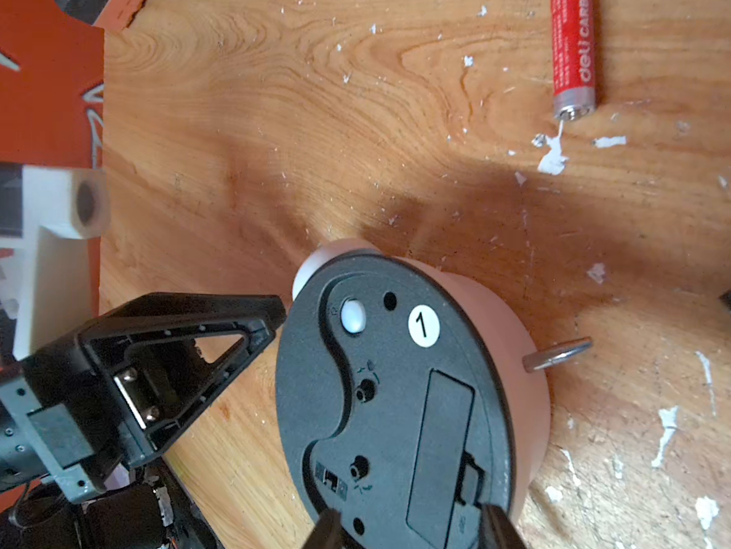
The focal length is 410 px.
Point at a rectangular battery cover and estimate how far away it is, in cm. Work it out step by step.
Location: (440, 453)
Opposite edges: (425, 539), (453, 378)
Size in the image = √((453 - 425)² + (539 - 378)²) = 163 px
True size ≈ 5.5 cm
Distance = focal length × true size / size in the image = 410 × 5.5 / 163 = 13.8 cm
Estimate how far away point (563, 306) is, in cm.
16.0
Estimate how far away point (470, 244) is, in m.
0.185
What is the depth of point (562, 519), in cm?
16.6
